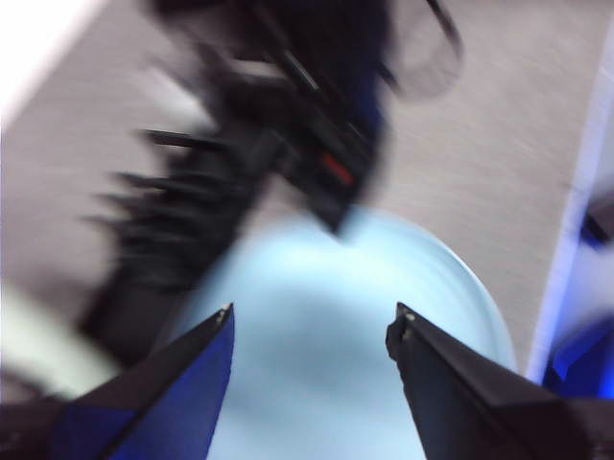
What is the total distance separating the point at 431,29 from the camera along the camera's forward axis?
1.468ft

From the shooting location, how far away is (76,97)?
61.8 cm

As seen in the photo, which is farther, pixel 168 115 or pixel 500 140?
pixel 168 115

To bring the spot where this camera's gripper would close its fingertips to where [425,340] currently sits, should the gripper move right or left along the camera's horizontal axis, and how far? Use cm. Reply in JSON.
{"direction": "right", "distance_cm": 2.5}

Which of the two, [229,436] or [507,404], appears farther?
[229,436]

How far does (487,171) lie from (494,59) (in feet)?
0.40

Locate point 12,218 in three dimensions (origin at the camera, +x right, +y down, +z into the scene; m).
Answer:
(-0.380, -0.016, 0.552)

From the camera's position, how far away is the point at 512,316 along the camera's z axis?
304mm

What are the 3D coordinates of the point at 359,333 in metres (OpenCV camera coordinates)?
(0.033, 0.075, 0.320)

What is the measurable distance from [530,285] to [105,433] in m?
0.31

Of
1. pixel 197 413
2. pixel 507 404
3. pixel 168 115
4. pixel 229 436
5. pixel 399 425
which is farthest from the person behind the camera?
pixel 168 115

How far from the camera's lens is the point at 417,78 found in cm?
42.4

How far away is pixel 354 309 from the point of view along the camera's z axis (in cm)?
33.0

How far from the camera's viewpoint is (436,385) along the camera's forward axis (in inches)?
3.85

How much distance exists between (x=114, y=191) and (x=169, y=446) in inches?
18.75

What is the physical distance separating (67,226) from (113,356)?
19.5cm

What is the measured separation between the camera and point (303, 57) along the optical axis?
8.39 inches

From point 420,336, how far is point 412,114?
33.6 cm

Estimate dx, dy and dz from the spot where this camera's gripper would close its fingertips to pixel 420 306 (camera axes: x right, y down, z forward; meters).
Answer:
(0.078, 0.027, 0.201)

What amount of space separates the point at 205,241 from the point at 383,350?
18.5cm

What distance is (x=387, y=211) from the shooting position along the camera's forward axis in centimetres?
37.1

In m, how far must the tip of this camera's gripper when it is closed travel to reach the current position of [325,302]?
0.22

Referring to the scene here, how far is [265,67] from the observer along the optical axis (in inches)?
8.84

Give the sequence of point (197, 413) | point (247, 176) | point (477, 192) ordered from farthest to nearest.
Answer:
point (247, 176), point (477, 192), point (197, 413)

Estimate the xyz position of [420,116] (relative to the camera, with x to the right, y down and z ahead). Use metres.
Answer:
(0.098, -0.105, 0.402)

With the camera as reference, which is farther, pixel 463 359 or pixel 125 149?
pixel 125 149

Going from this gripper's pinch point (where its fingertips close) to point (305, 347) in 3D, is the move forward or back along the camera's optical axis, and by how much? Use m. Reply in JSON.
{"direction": "forward", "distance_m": 0.202}
